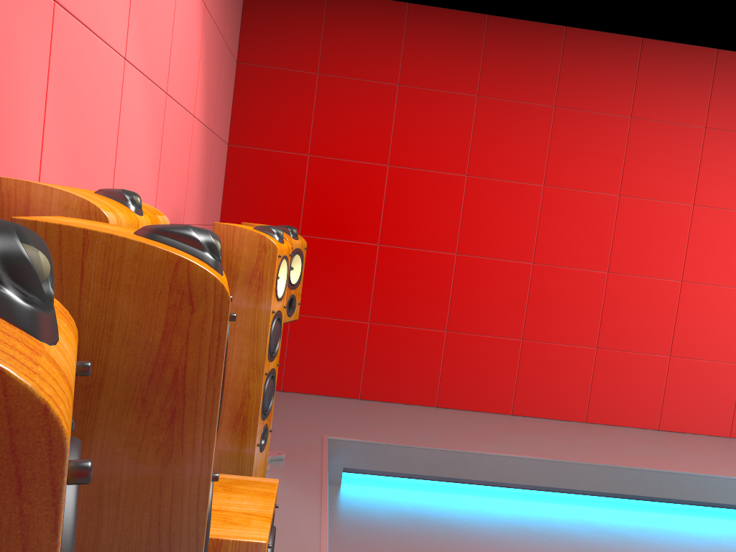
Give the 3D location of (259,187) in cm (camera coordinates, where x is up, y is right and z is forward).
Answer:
(55, -67, 395)

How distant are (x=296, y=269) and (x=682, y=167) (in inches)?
109

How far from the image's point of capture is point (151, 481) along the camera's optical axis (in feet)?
2.34

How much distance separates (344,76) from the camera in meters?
3.93

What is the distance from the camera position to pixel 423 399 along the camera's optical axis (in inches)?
162

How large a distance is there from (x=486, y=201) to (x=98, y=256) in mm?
3551

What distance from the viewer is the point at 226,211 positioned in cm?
395

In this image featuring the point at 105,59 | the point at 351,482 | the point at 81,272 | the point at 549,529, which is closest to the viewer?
the point at 81,272

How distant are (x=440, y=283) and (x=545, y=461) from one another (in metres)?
1.26

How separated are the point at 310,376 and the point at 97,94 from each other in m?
2.61

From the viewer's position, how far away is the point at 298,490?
102 inches

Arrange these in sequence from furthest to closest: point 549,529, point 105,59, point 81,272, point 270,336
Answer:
point 549,529, point 270,336, point 105,59, point 81,272

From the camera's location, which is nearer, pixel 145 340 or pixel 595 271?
pixel 145 340

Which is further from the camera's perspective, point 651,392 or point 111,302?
point 651,392

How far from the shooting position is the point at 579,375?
13.7 feet

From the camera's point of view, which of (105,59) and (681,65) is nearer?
(105,59)

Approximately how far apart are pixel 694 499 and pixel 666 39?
278cm

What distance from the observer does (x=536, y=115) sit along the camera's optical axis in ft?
13.2

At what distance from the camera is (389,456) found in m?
3.31

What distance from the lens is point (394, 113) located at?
3968 millimetres

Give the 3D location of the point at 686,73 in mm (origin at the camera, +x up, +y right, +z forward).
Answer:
(1290, 2032, 4064)

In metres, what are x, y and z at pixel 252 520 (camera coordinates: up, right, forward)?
(-0.58, -0.27, 1.51)

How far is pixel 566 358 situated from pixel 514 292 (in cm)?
55
